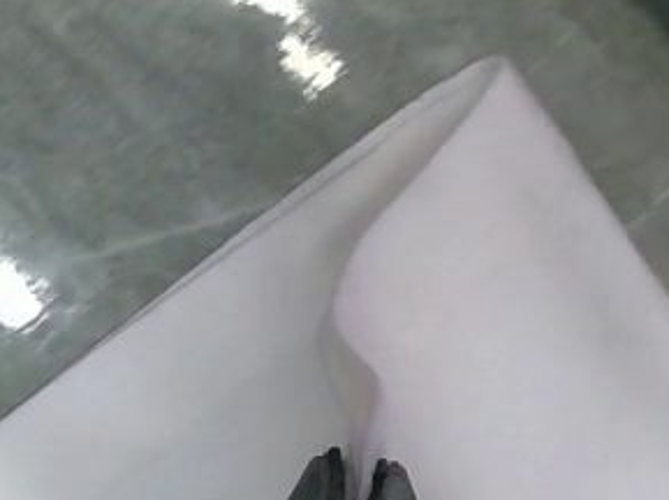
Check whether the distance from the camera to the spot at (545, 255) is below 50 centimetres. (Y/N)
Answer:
Y
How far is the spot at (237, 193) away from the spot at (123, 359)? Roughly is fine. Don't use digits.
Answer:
Four centimetres
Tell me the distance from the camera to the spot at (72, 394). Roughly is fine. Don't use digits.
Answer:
Twenty centimetres
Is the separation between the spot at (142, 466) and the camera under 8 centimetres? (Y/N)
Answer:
N
